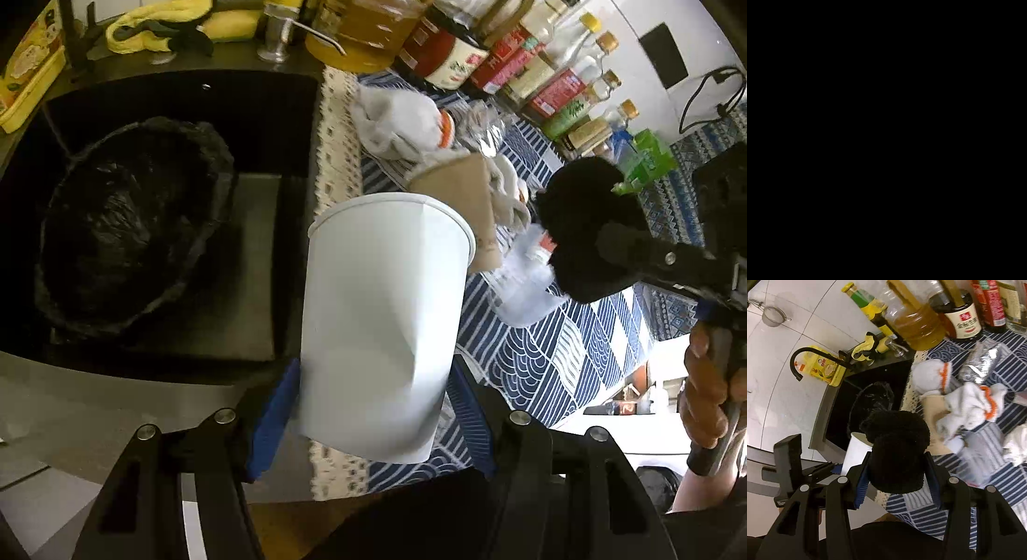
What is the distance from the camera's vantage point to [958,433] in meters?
0.16

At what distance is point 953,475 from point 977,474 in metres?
0.04

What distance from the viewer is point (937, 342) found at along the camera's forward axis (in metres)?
0.28

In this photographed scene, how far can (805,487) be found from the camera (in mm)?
65

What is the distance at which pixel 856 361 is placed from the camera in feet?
1.87

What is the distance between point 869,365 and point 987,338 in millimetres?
403

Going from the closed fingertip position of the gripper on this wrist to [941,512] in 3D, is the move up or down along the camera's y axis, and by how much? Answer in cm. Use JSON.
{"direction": "down", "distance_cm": 12.5}

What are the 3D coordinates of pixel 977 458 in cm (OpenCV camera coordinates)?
(14.7, 6.2, 17.1)

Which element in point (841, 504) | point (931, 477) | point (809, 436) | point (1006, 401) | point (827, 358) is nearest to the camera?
point (841, 504)

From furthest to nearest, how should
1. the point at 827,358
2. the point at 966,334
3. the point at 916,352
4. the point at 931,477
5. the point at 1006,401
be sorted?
1. the point at 827,358
2. the point at 916,352
3. the point at 966,334
4. the point at 1006,401
5. the point at 931,477

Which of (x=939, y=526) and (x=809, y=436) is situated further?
(x=809, y=436)

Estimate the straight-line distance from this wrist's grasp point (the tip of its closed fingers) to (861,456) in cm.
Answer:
6.6

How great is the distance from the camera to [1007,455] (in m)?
0.14

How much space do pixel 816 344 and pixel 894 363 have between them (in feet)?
1.63

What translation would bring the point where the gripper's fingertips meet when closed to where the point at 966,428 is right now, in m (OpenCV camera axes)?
(0.102, -0.028, 0.036)

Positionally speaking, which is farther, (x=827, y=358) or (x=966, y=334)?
(x=827, y=358)

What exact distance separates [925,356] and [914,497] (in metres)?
0.33

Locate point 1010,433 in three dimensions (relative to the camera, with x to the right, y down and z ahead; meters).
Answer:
(0.177, 0.019, 0.127)

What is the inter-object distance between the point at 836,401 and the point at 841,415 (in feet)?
0.24

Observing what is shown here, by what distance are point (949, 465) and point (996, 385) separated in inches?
6.37

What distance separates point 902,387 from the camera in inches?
16.44

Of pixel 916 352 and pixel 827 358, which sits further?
pixel 827 358

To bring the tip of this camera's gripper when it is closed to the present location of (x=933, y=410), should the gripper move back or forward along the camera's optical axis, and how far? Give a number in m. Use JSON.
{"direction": "forward", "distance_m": 0.051}

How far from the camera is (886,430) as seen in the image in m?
0.11

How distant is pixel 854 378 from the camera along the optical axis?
1.885 ft

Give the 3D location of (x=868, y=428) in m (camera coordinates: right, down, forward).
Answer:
(-0.016, 0.007, 0.111)

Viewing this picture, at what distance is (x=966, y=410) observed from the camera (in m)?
0.16
